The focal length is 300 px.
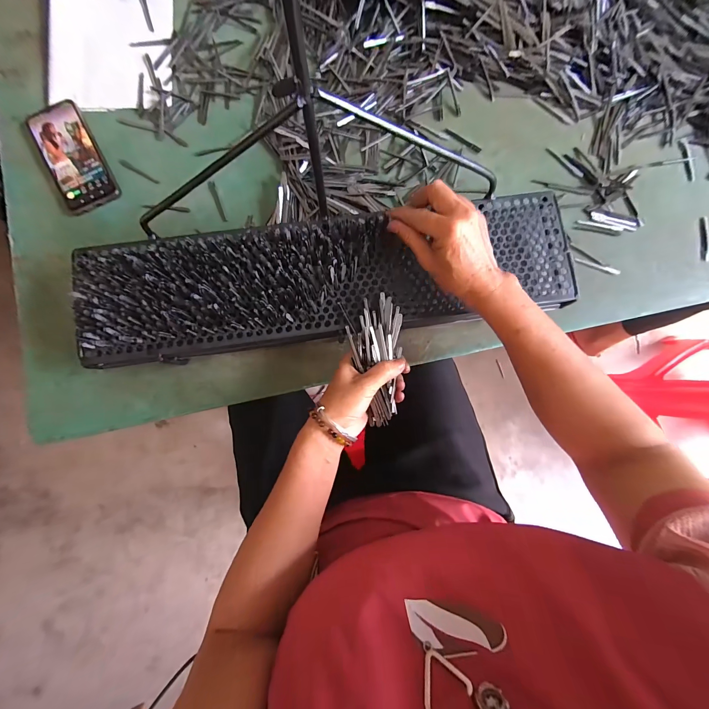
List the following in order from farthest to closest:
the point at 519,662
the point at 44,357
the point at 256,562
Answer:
1. the point at 44,357
2. the point at 256,562
3. the point at 519,662

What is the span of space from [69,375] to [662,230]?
0.886 m

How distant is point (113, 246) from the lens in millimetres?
363

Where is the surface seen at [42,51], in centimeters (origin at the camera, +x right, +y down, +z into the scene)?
(-48.0, -46.6, 46.3)

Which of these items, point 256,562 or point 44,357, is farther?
point 44,357

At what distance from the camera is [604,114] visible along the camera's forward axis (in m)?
0.468

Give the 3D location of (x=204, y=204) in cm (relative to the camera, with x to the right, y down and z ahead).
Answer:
(-22.2, -22.2, 44.5)

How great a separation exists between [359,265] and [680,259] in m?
0.491

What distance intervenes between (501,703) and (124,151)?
2.340ft

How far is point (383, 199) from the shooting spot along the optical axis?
1.459 ft

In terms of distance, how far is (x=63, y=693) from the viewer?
38.31 inches

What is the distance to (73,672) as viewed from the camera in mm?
978

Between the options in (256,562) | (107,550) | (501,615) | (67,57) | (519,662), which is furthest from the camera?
(107,550)

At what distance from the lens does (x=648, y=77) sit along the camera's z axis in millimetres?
479

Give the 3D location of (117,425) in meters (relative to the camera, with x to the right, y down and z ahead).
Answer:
(-0.323, 0.097, 0.410)

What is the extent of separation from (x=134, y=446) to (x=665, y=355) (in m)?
1.716

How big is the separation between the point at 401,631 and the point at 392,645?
1.1 centimetres

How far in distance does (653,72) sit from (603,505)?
658 mm

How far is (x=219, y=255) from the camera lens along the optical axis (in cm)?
35.1

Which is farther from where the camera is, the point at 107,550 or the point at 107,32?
the point at 107,550

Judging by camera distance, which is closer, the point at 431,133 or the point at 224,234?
the point at 224,234

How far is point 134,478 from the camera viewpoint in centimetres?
102.0

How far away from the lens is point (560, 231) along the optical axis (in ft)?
1.254
